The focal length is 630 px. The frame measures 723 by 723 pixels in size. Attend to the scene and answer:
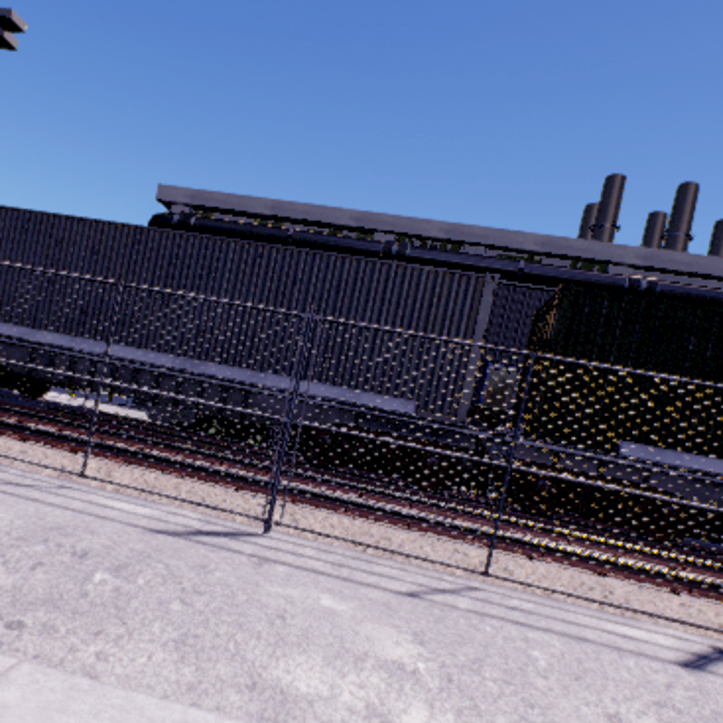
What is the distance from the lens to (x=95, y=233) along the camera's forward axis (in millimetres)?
12411

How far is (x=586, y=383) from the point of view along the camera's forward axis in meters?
11.2

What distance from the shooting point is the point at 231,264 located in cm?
1206

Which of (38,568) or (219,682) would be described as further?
(38,568)

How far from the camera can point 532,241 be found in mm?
28729

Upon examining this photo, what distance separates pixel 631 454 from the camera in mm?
10811

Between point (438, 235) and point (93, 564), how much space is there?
87.0 ft

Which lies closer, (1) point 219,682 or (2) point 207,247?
(1) point 219,682

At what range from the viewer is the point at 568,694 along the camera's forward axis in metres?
4.03

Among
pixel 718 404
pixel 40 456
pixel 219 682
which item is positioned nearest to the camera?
pixel 219 682

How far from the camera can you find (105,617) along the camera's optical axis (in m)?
3.41

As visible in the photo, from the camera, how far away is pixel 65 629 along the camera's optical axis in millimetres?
3244

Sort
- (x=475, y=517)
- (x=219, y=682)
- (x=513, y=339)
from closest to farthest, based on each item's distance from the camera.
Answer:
(x=219, y=682), (x=475, y=517), (x=513, y=339)

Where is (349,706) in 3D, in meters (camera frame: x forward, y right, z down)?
(3.13, -0.07, 1.81)

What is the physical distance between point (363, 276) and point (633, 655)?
27.1 feet

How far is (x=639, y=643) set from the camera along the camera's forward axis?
5047 millimetres

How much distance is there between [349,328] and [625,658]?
25.9 feet

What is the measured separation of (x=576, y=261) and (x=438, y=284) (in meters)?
19.3

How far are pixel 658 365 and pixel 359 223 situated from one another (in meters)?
20.0

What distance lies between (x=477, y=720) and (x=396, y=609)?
4.05ft

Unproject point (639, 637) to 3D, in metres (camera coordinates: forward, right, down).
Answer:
(5.25, 2.23, 2.27)

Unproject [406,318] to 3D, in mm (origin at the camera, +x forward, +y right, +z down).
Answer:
(11640, 732, -714)
